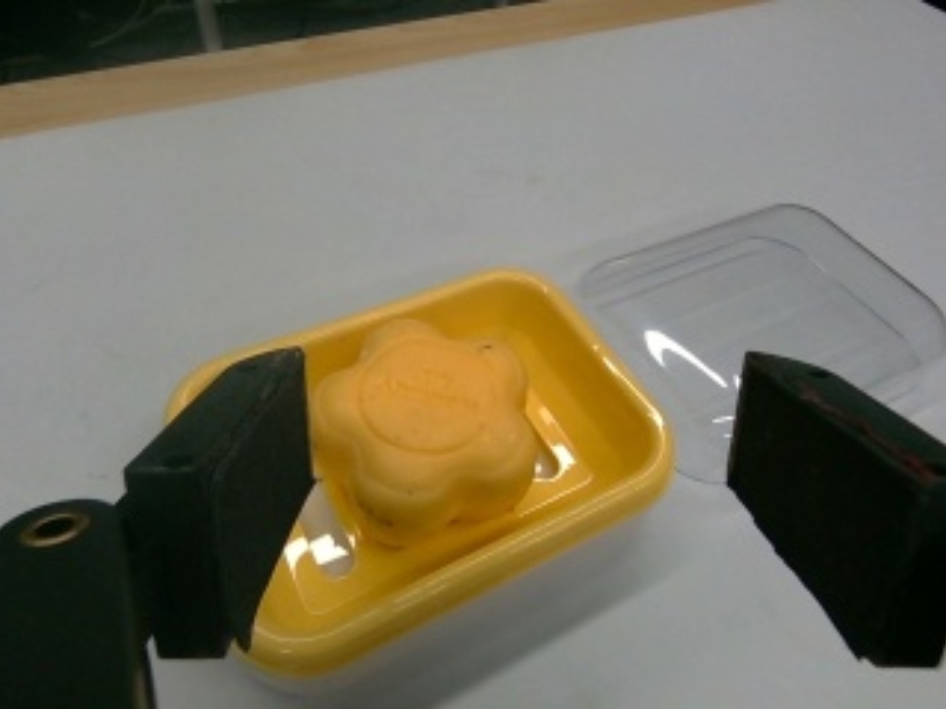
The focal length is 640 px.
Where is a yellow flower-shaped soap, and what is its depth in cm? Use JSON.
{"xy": [418, 412], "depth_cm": 16.8}
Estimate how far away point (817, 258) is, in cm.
29.3
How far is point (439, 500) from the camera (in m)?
0.16
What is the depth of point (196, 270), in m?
0.26
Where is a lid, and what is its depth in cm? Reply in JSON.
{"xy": [764, 285], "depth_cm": 27.9}
